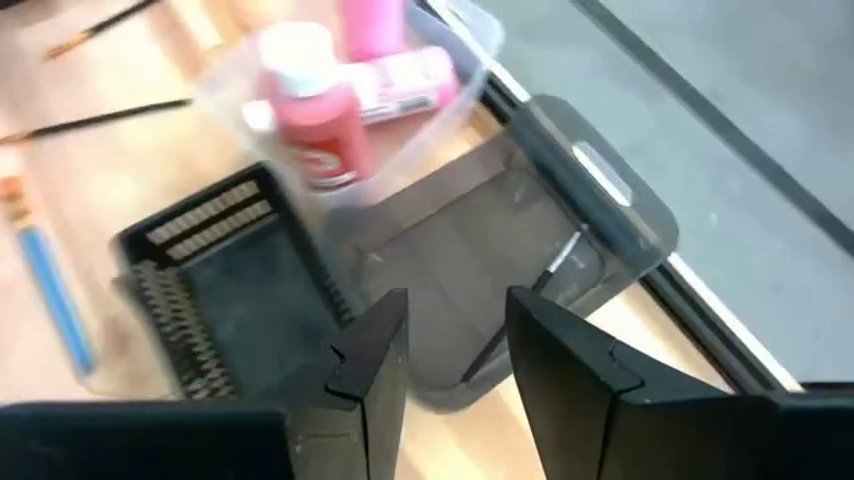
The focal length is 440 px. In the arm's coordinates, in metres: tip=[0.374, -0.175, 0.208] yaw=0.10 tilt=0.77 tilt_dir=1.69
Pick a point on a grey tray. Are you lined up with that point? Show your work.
Grey tray: at (534, 254)
Where the gripper would land if lowered vertically: (444, 389)
Error right in the picture ~ 0.072 m
Error up in the picture ~ 0.102 m
Picture right, in the arm's axes = (cos(yaw), sin(yaw)) = (cos(0.10), sin(0.10)) = (0.995, 0.100)
Picture up, in the arm's axes = (-sin(yaw), cos(yaw)) = (-0.100, 0.995)
Move = error right * picture right + error up * picture up = 0.072 * (0.995, 0.100) + 0.102 * (-0.100, 0.995) = (0.061, 0.109) m
Target = tip + move = (0.374, -0.175) + (0.061, 0.109) = (0.435, -0.066) m
Length of the move = sqrt(0.061**2 + 0.109**2) = 0.125 m
Lined up (within 0.02 m)? 0.125 >= 0.02, so no
